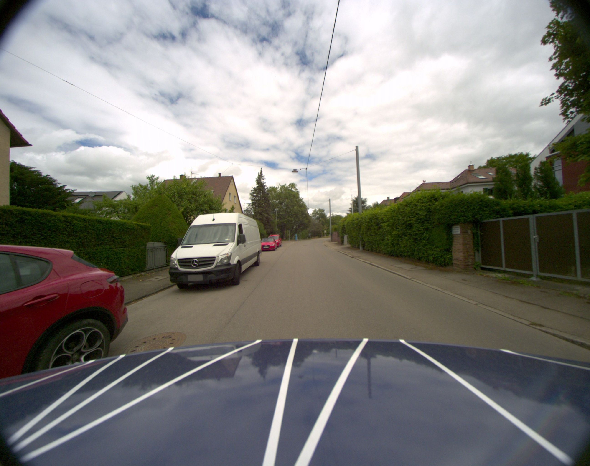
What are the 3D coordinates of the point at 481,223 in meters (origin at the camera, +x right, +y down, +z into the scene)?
(6.19, -0.39, 6.93)

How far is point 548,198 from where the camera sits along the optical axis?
9.15m

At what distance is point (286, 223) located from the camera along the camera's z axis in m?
53.0

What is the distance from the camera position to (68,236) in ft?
18.3

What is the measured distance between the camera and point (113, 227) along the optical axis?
22.7ft

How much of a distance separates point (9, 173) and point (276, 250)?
17526 millimetres

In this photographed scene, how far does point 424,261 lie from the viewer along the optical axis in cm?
920

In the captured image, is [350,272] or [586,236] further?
[350,272]

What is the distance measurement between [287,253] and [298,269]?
9011mm

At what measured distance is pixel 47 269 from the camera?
7.32 feet

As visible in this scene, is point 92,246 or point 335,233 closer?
point 92,246

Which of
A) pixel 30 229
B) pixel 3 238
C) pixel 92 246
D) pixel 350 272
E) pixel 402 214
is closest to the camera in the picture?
pixel 3 238

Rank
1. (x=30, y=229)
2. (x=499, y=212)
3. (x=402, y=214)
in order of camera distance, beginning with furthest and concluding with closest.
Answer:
(x=402, y=214), (x=499, y=212), (x=30, y=229)

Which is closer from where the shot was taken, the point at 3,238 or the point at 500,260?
the point at 3,238

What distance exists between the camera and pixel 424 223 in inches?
342

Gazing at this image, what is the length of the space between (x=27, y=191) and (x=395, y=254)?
31.9 metres

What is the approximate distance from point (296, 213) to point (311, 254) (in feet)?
114

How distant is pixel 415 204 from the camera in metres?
9.08

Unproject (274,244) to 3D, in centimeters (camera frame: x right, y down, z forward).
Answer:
(-230, 92, 2196)

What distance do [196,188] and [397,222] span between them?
44.5 ft

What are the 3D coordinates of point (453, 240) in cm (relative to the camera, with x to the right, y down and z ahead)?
(571, 19, 753)

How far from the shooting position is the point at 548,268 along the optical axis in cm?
516

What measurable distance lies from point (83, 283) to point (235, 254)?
434 centimetres
